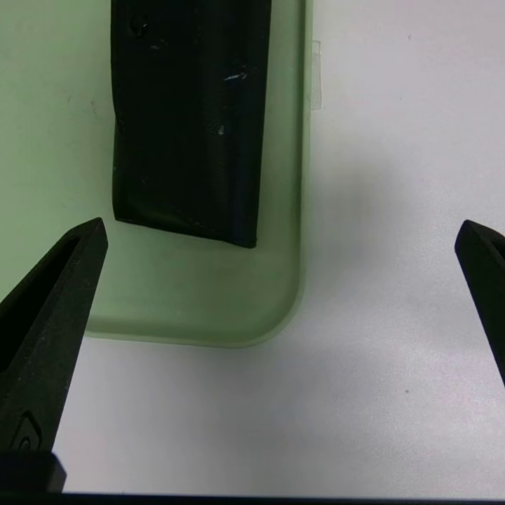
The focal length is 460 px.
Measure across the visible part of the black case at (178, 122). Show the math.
True size ~ 6.4 cm
Edges: (115, 122), (263, 124)
Size in the image = sqrt((263 - 115)**2 + (124 - 122)**2) = 148 px
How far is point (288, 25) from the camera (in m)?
0.205
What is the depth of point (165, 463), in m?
0.238
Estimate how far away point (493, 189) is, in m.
0.194
